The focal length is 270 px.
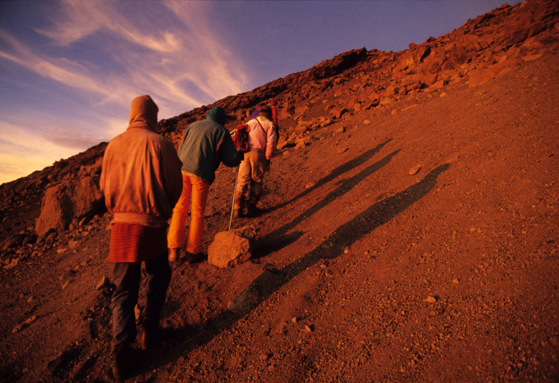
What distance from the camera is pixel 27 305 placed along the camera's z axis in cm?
361

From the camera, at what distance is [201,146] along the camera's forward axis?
329 cm

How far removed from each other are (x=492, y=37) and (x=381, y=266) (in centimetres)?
1240

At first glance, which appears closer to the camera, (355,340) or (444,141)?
(355,340)

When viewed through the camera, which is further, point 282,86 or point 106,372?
point 282,86

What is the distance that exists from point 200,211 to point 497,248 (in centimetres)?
307

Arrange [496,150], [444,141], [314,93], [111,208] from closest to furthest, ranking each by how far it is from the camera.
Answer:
[111,208], [496,150], [444,141], [314,93]

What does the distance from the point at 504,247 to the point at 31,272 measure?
6800mm

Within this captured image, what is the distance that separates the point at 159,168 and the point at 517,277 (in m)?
2.87

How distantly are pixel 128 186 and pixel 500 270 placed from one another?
9.90 ft

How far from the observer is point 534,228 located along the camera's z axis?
101 inches

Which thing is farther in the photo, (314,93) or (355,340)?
(314,93)

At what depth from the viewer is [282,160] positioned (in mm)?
7734

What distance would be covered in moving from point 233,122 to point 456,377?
672 inches

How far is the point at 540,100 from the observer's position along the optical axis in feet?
15.6

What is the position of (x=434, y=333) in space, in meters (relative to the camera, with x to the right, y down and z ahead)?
(1.10, 1.00, 1.93)

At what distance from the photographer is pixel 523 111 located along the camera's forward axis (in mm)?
4680

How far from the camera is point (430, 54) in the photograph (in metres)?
12.9

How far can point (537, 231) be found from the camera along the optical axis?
250cm

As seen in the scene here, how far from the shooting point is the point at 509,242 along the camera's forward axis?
2.51 metres

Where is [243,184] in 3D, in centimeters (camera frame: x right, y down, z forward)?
(-60, -11, 459)

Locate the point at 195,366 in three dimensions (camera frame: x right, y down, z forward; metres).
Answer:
(-0.66, 1.37, 2.14)

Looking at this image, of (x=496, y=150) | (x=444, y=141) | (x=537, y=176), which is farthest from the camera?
(x=444, y=141)
